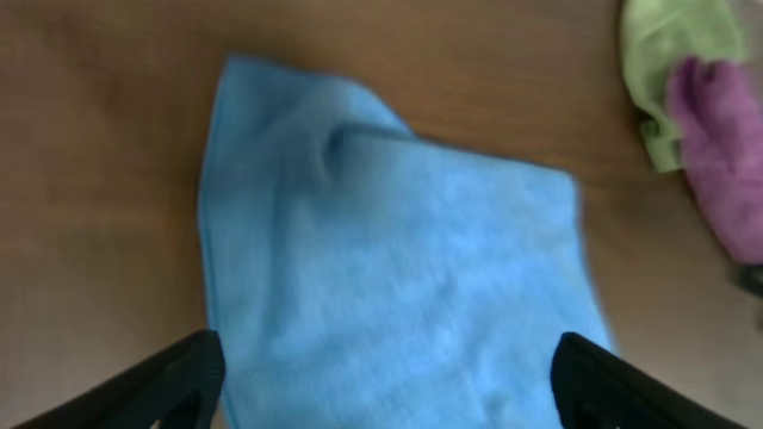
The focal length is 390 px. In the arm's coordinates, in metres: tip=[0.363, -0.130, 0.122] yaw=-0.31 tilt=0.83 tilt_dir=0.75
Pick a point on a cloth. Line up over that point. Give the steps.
Cloth: at (396, 278)
Spot straight below the gripper: (265, 328)
Error right in the picture ~ 0.079 m
Error up in the picture ~ 0.031 m
Picture right, in the arm's axes = (cos(yaw), sin(yaw)) = (cos(-0.31), sin(-0.31)) = (0.952, -0.305)
Picture up, in the arm's axes = (-sin(yaw), cos(yaw)) = (0.305, 0.952)
Move = error right * picture right + error up * picture up = 0.079 * (0.952, -0.305) + 0.031 * (0.305, 0.952) = (0.085, 0.005) m
Target = tip + move = (0.363, -0.130) + (0.085, 0.005) = (0.448, -0.125) m
Distance to move = sqrt(0.085**2 + 0.005**2) = 0.085 m
Lined up already (within 0.02 m)? 0.085 >= 0.02, so no
